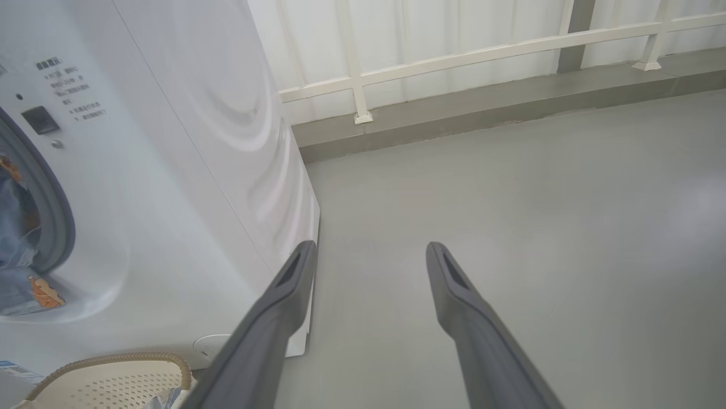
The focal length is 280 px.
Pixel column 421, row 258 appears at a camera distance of 25 inches.
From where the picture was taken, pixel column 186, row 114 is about 11 inches away.
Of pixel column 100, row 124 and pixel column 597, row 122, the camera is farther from pixel column 597, row 122.
